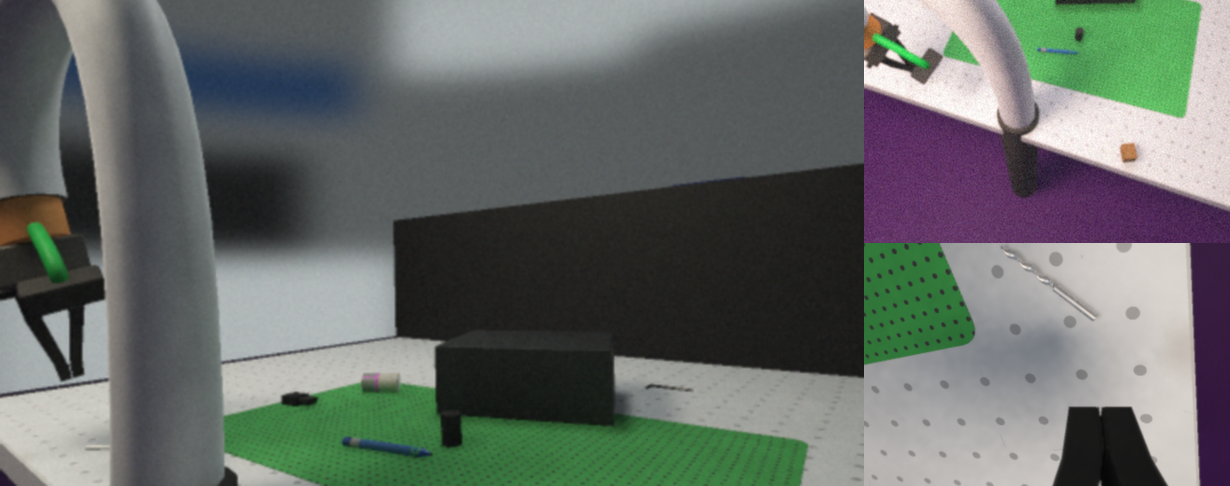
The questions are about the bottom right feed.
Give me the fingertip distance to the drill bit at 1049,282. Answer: approx. 8.1 centimeters
